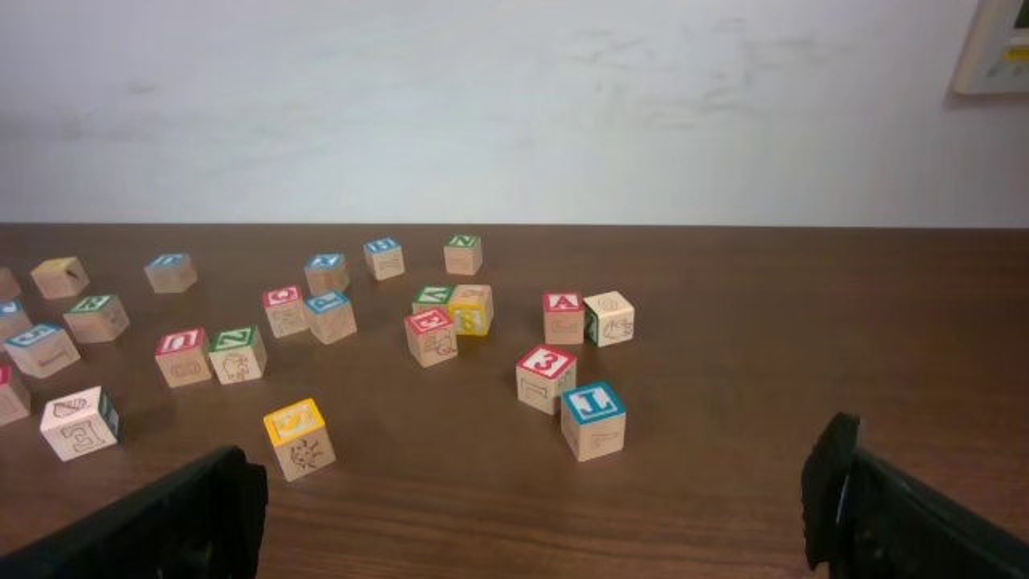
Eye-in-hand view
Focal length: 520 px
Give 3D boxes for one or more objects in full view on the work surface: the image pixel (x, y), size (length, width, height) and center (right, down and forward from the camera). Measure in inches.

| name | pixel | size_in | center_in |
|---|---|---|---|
| wooden alphabet block | [592, 417] | [1.2, 1.1, 1.3] | [1.8, 3.2, 12.5] |

